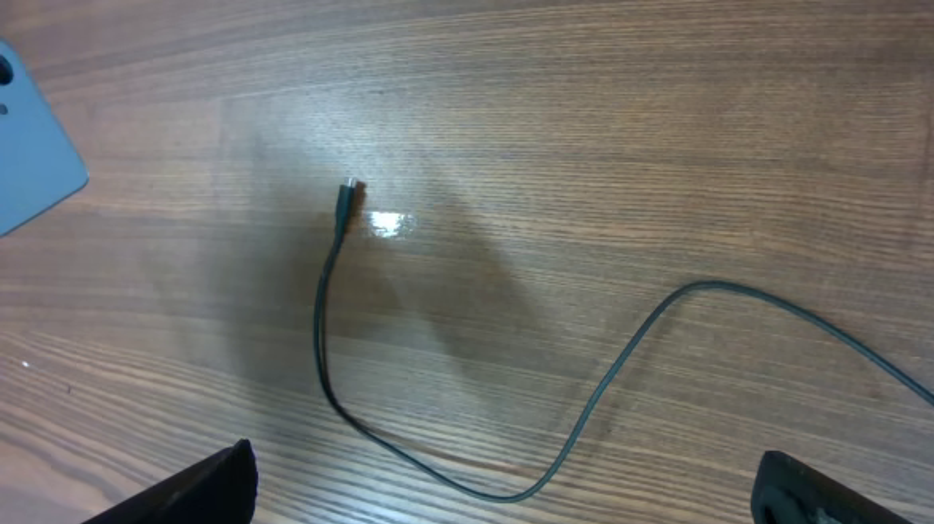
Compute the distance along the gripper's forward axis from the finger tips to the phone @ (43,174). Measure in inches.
about 6.2 in
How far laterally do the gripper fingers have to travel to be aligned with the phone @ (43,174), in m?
0.210 m to the left
